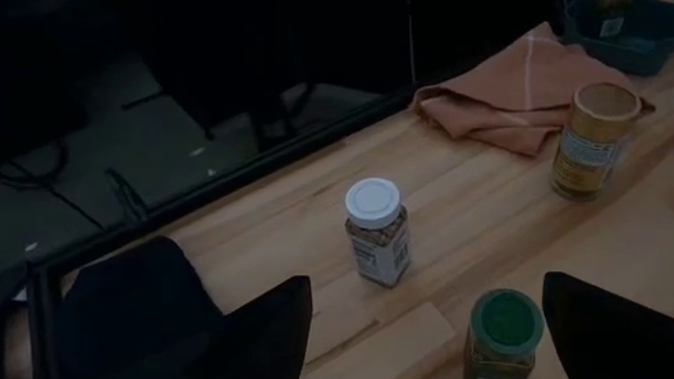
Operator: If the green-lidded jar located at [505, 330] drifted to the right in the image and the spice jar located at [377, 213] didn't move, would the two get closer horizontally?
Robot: No.
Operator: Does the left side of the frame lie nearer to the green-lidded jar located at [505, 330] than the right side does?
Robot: No.
